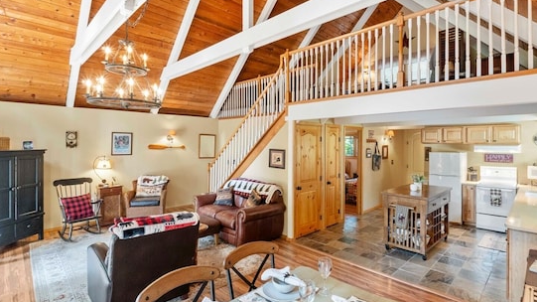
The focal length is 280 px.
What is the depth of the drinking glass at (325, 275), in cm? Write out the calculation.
Edges: (325, 257), (325, 294)
True size ≈ 23.9 cm
Apparent size = 294 − 257 = 37 px
Distance = focal length × true size ÷ apparent size = 280 × 23.9 ÷ 37 = 180.9 cm
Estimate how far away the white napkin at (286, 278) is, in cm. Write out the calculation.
Edges: (260, 275), (305, 283)
True size ≈ 30.2 cm
Apparent size = √((305 − 260)² + (283 − 275)²) = 46 px
Distance = focal length × true size ÷ apparent size = 280 × 30.2 ÷ 46 = 183.8 cm
